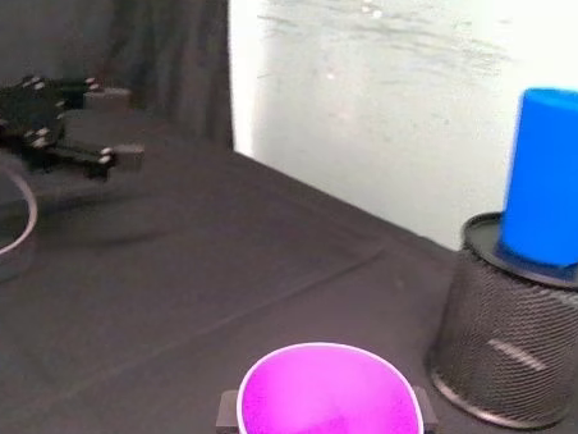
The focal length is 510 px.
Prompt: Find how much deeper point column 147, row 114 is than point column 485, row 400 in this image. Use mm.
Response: 560

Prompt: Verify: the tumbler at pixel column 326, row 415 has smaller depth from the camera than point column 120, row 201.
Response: Yep

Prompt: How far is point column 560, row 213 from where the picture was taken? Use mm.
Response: 247

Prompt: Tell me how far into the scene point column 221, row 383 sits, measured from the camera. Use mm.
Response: 293

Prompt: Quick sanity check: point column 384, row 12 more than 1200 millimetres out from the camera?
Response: Nope

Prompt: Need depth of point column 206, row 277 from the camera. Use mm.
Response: 397

